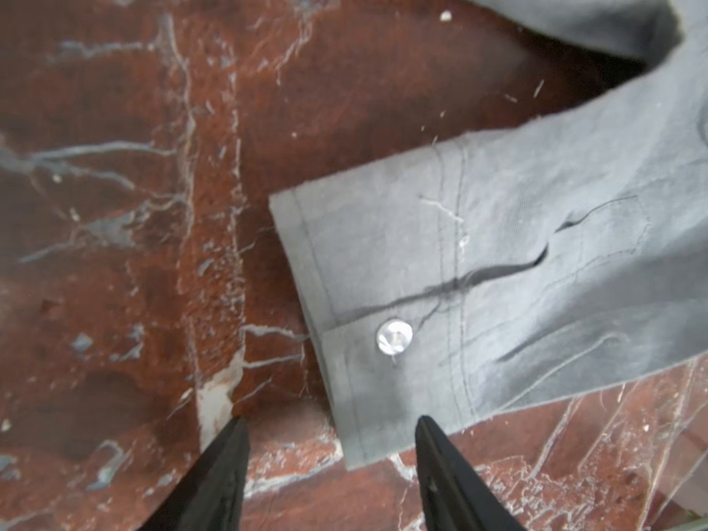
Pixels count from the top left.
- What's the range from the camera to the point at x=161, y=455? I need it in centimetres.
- 8.9 centimetres
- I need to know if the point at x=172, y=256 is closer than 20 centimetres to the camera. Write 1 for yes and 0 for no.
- 1
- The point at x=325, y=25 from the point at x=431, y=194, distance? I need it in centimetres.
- 5.0 centimetres
